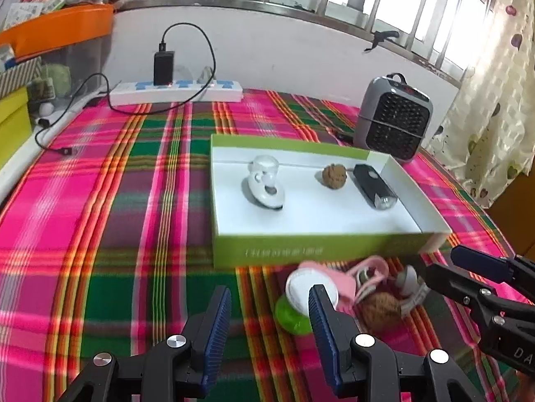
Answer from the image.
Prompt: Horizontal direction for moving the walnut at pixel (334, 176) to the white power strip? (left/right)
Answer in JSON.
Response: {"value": "left"}

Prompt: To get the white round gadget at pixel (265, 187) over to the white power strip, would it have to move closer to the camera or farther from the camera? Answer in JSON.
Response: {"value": "farther"}

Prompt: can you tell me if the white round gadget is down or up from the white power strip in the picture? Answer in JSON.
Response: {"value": "down"}

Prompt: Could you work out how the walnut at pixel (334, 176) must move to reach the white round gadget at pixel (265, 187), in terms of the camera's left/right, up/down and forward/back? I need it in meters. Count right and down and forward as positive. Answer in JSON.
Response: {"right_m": -0.074, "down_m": 0.020, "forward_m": -0.040}

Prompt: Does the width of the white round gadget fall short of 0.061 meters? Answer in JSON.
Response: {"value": true}

